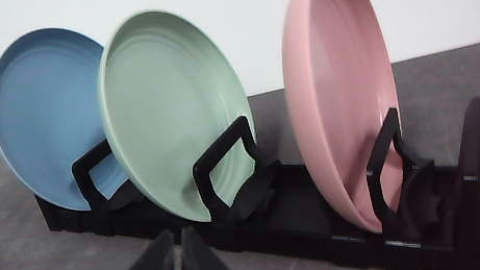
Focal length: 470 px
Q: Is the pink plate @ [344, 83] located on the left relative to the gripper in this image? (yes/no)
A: No
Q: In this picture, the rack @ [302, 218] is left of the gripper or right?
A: right
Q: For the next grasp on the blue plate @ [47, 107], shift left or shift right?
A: left
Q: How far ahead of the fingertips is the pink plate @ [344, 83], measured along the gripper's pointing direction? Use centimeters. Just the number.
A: 27.9
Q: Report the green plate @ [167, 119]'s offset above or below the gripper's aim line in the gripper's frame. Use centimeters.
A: 7.5 down
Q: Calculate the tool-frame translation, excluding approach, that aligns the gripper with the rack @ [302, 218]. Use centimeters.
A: 10.9 right / 14.3 down
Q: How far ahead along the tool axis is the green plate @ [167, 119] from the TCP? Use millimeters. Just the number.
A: 312
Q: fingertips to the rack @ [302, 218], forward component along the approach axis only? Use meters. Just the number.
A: 0.246
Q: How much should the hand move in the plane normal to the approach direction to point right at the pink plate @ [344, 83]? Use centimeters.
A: 14.2 right / 3.3 down
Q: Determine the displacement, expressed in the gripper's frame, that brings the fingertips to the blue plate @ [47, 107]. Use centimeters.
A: 13.7 left / 8.5 down / 37.7 forward
